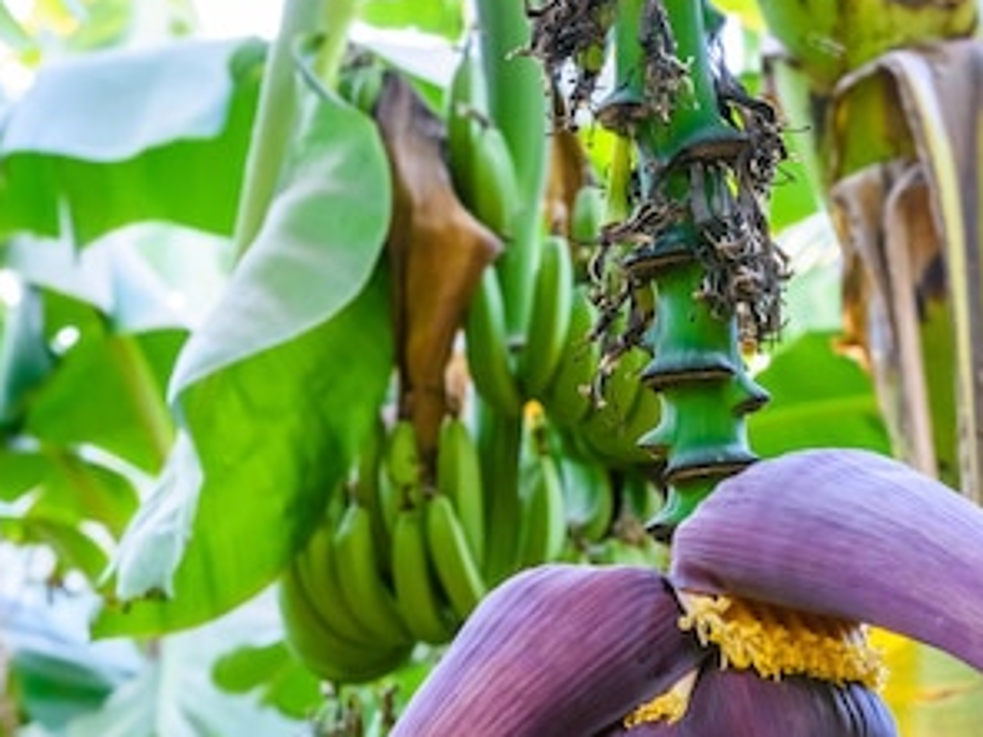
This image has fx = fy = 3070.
how much behind point (672, 11) is point (808, 14)
No need to be exact.

0.9 metres

Quick one: the banana bunch at (433, 529) nearer the lens than point (579, 722)?

No

What's the camera's distance to point (250, 506)? No need to be exact.

1.9 metres

